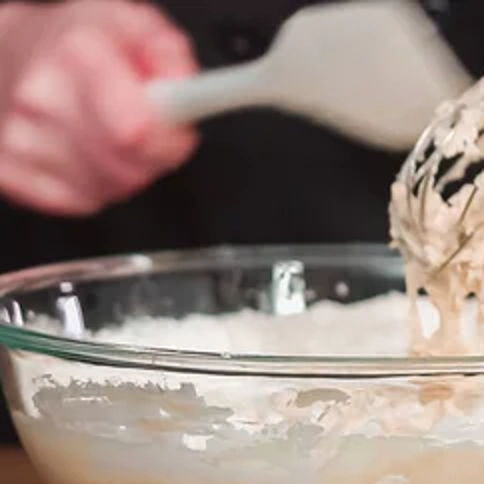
which is nearer, the spatula handle near (207, 93) or the glass mixing bowl near (357, 481)
Use a full sentence.
Answer: Depth-wise, of the spatula handle near (207, 93) and the glass mixing bowl near (357, 481), the nearer is the glass mixing bowl.
How wide do my fingers need to spread to hold the spatula handle near (207, 93)? Use a full sentence.
Answer: The physical width of the spatula handle near (207, 93) comes out to 1.7 centimetres.
Now find how far the glass mixing bowl near (357, 481) is from the spatula handle near (207, 93). Use a full sentence.
Answer: The 3D distance between the spatula handle near (207, 93) and the glass mixing bowl near (357, 481) comes to 31.4 centimetres.
